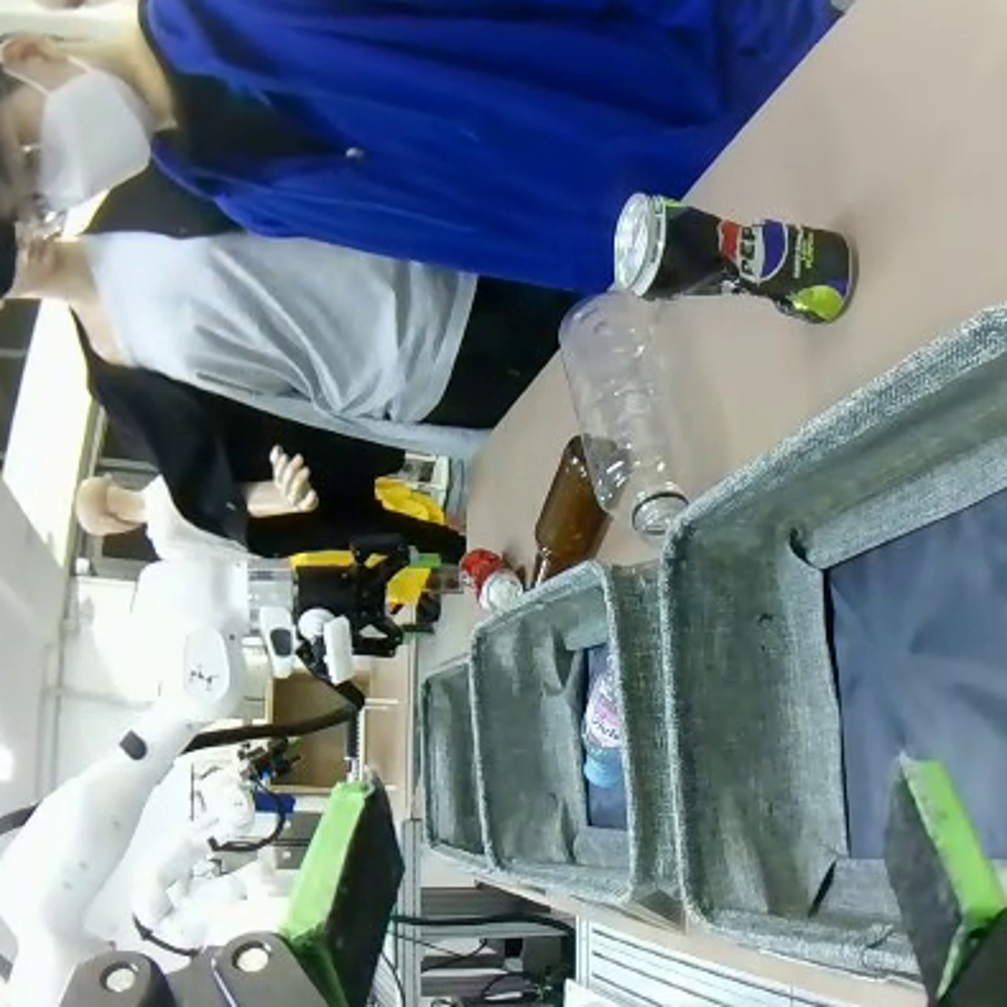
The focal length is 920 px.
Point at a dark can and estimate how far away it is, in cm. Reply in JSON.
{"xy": [674, 251], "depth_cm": 46.8}
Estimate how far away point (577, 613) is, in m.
0.736
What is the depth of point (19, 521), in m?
4.187
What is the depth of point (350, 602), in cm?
98.8
